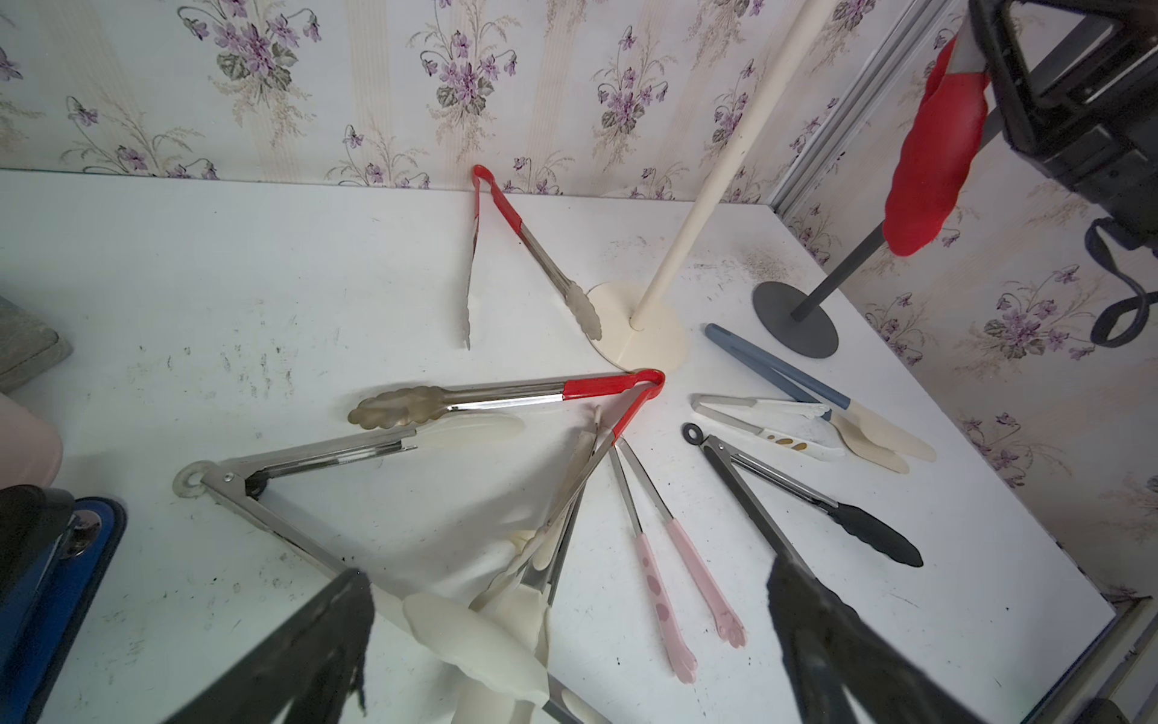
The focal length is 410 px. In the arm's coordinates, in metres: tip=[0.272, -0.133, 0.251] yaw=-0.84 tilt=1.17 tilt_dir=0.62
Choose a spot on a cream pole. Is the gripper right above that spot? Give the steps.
Cream pole: at (725, 172)
Going straight down, the gripper lands at: (494, 653)
Gap right in the image ≈ 0.143 m
Gap up in the image ≈ 0.309 m
Image right, in the arm's axes = (cos(yaw), sin(yaw)) = (cos(-0.84), sin(-0.84)) = (0.667, -0.745)
Image up, in the arm's axes = (-sin(yaw), cos(yaw)) = (0.745, 0.667)
Move = gap right × image right + gap up × image up = 0.143 × (0.667, -0.745) + 0.309 × (0.745, 0.667) = (0.326, 0.100) m
Goal = tip + move = (0.272, -0.133) + (0.326, 0.100) = (0.598, -0.033) m
Distance to move = √(0.326² + 0.100²) = 0.341 m
Lined up (within 0.02 m)? 0.341 ≥ 0.02, so no
